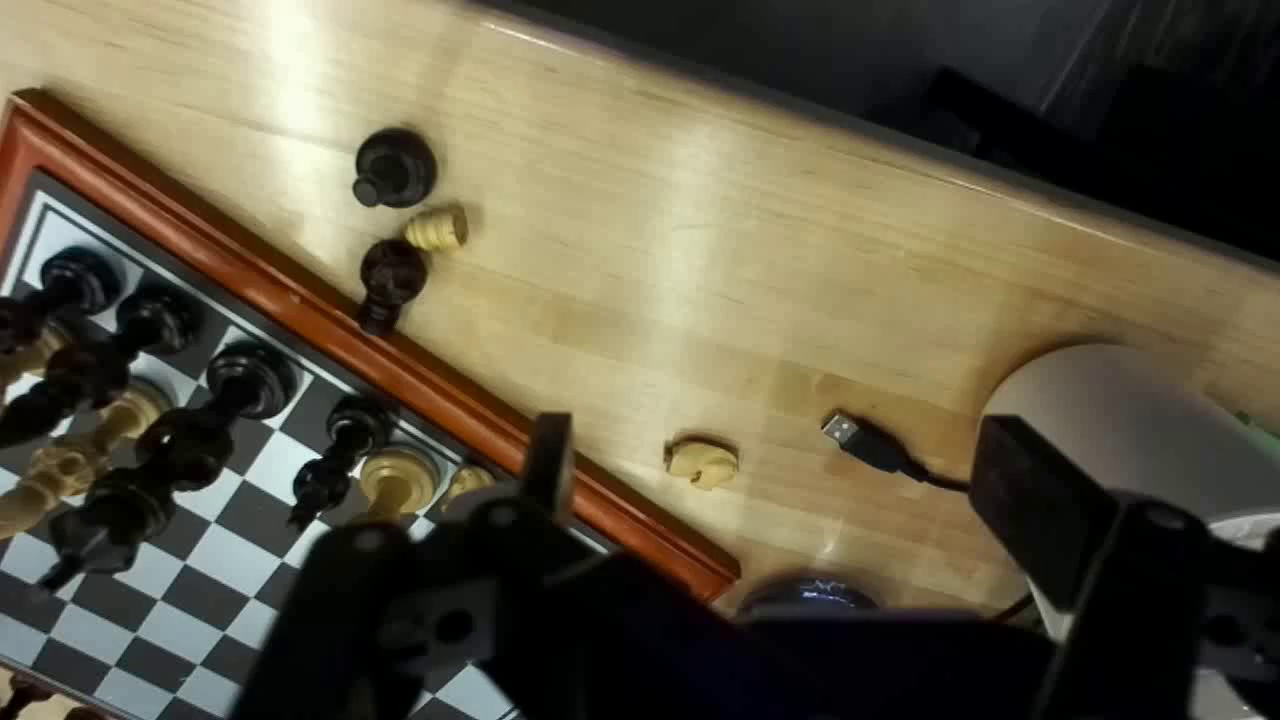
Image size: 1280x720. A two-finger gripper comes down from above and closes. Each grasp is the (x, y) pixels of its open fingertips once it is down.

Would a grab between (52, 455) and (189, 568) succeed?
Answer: Yes

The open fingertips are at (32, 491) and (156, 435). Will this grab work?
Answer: No

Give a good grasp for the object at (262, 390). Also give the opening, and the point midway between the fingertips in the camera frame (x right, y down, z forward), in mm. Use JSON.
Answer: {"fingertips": [[52, 469], [185, 556]], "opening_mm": 49, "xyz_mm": [-175, 51, 246]}

